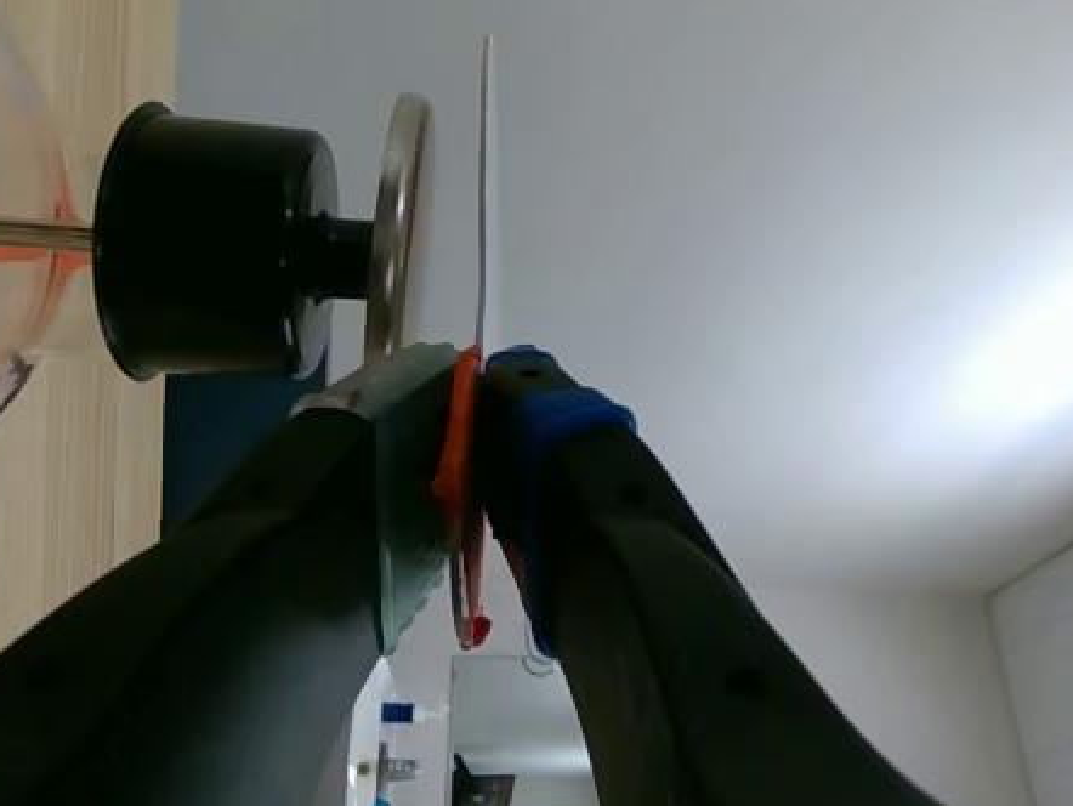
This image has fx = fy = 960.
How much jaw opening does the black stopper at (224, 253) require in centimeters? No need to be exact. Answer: 3
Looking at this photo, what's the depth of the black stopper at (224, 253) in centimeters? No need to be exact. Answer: 12
